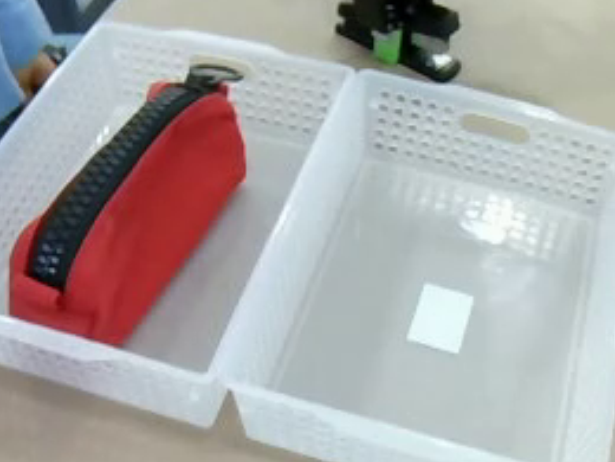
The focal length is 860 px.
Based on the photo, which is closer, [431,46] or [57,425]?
[57,425]

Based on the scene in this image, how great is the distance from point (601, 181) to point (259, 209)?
0.257m

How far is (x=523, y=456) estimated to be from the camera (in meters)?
0.505

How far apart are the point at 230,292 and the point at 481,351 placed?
0.174m

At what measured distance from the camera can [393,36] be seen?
72.7 centimetres

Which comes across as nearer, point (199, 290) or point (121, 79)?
point (199, 290)

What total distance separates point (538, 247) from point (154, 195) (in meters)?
0.279

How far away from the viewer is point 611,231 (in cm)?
58.1

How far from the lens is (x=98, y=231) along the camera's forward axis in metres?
0.496

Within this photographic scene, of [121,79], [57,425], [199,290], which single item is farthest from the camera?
[121,79]

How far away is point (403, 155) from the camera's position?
2.191ft

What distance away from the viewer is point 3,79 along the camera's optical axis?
752mm

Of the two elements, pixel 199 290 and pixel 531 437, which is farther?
pixel 199 290

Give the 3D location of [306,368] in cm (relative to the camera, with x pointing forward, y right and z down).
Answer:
(54.2, -0.1, 8.7)

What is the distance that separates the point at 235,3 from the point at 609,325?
0.494 meters

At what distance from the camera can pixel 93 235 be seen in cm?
49.4

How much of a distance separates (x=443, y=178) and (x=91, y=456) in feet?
1.108

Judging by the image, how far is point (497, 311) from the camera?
1.903ft

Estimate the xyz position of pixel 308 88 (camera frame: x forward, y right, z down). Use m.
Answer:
(0.651, 0.001, -0.109)

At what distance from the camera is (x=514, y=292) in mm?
591

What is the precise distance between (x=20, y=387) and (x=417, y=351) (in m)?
0.261

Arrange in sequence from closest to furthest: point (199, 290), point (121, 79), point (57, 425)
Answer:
point (57, 425), point (199, 290), point (121, 79)

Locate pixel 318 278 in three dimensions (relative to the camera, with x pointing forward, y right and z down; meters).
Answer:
(0.593, 0.007, 0.032)
